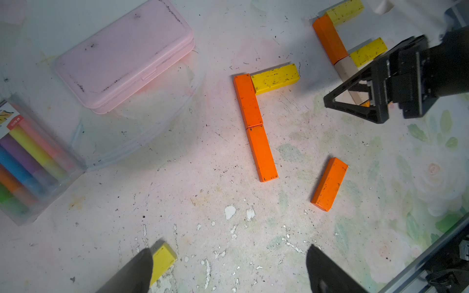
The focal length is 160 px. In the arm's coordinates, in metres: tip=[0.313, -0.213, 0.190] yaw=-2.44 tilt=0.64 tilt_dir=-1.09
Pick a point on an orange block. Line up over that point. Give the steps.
Orange block: pixel (336, 169)
Where the gripper would land: (211, 207)
Offset right in the picture: about 0.219 m
Offset up in the picture: about 0.059 m
Picture right, in the arm's axes = (cos(yaw), sin(yaw)) = (cos(-2.44), sin(-2.44)) = (-0.764, -0.645)
Picture up, in the arm's axes = (-sin(yaw), cos(yaw)) = (0.645, -0.764)
Move = offset right * picture right + offset up * picture up = 0.219 * (-0.764, -0.645) + 0.059 * (0.645, -0.764) = (-0.129, -0.186) m
Goal = tip + move = (0.313, -0.213) + (-0.129, -0.186) = (0.184, -0.399) m
Length of the move = sqrt((-0.129)^2 + (-0.186)^2) = 0.226 m
Lined up already (within 0.02 m)? 0.226 >= 0.02, so no
